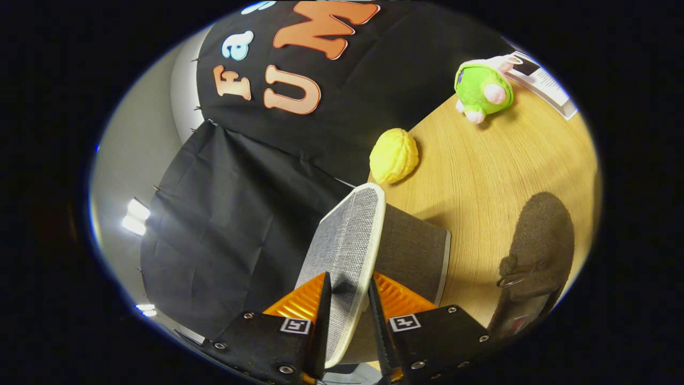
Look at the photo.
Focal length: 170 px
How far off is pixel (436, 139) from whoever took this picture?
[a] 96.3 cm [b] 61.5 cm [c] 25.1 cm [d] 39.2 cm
[d]

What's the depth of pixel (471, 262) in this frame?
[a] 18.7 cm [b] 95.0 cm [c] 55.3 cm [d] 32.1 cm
[a]

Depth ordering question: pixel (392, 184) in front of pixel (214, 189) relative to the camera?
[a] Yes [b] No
[a]

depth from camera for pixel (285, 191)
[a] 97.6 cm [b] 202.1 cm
[a]

